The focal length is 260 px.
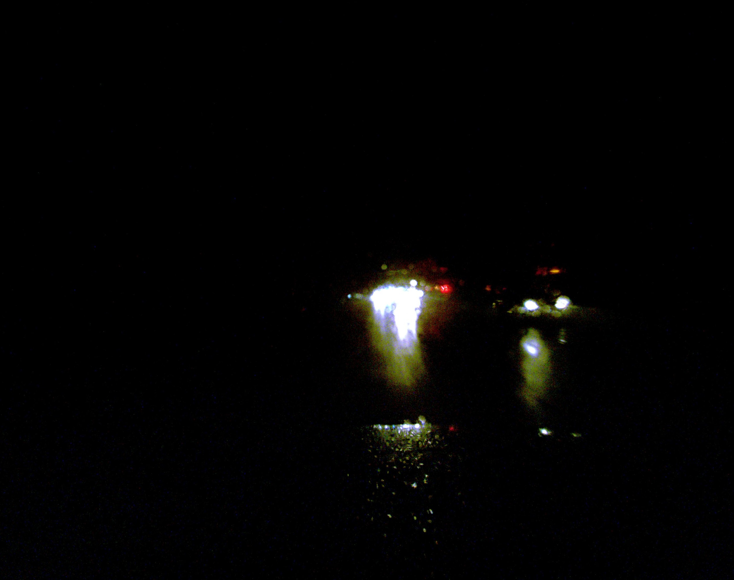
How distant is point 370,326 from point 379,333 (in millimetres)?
2302

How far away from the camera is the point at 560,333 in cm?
890

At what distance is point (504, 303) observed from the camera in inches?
503

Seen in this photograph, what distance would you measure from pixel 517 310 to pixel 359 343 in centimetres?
854

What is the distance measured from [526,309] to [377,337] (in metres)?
7.96

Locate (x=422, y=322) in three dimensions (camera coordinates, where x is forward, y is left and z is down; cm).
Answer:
(1258, -262, 147)

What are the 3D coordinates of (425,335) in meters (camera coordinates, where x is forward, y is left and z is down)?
(9.17, -2.03, 1.51)

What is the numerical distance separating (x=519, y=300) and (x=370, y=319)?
7.47m

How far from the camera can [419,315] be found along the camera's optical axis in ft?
54.8

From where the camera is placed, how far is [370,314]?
18447 mm

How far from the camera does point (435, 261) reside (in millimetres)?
56828

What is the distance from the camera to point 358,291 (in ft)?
256

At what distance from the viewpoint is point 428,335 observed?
359 inches

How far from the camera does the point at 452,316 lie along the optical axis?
15304 millimetres

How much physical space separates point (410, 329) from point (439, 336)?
1710 millimetres

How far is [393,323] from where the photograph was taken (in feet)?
41.3

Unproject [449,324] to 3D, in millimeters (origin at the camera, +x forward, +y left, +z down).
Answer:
(11733, -3675, 1444)
